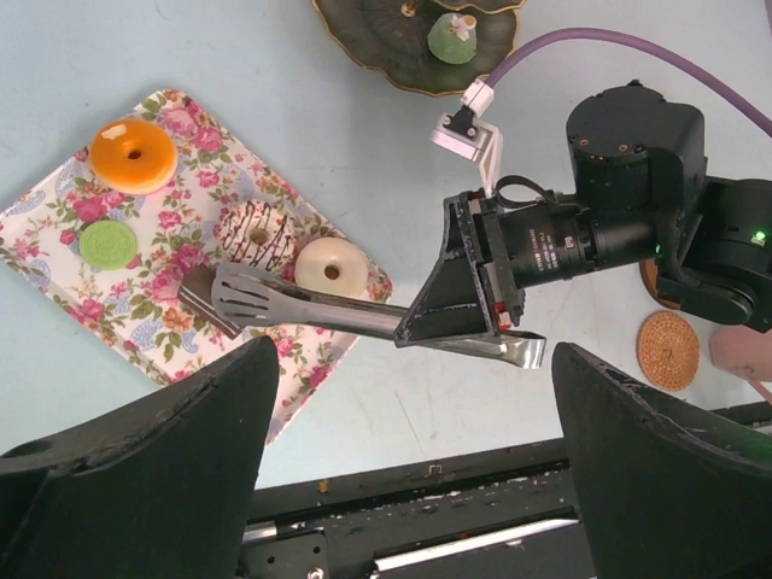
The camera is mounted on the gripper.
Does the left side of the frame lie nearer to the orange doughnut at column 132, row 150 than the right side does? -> yes
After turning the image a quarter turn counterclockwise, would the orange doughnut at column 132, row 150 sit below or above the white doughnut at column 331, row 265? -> below
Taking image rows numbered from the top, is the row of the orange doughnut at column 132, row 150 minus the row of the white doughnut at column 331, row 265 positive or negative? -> negative
